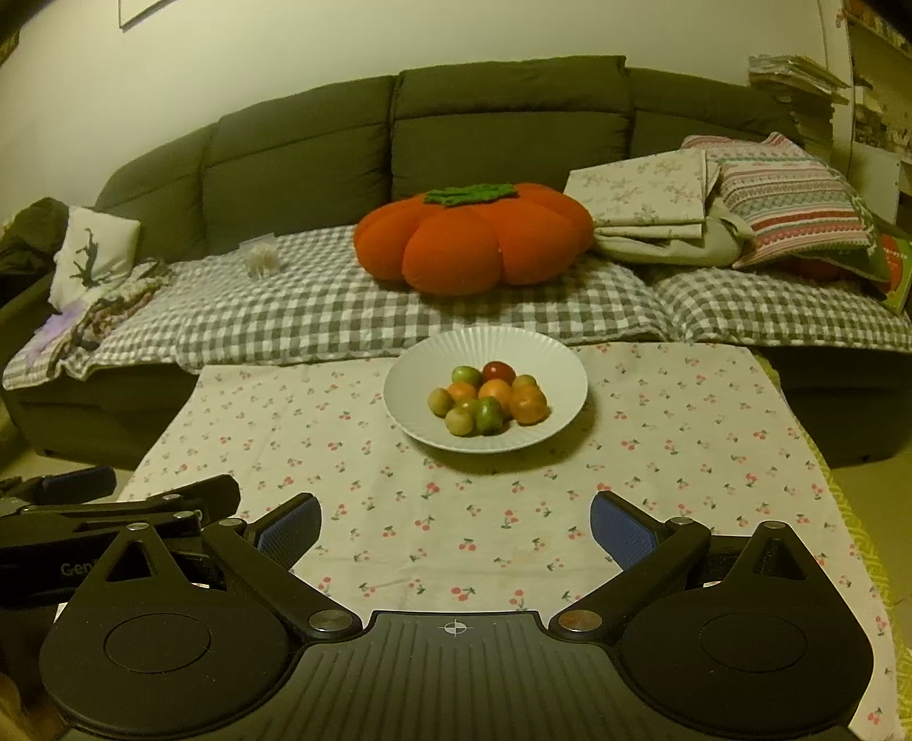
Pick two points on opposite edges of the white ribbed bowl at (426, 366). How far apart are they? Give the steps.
Actual size ≈ 21.1 cm
Edges: (383, 389), (587, 389)
Size in the image = 587 - 383 = 204 px
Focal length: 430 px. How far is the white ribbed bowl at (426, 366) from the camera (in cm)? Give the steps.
Distance from the camera = focal length × actual size / size in the image = 430 × 21.1 / 204 = 44.5 cm
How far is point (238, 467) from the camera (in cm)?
42.4
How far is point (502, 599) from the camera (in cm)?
28.6
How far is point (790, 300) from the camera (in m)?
0.51
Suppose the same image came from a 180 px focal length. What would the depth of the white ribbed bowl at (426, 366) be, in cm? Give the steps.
Distance from the camera = focal length × actual size / size in the image = 180 × 21.1 / 204 = 18.6 cm
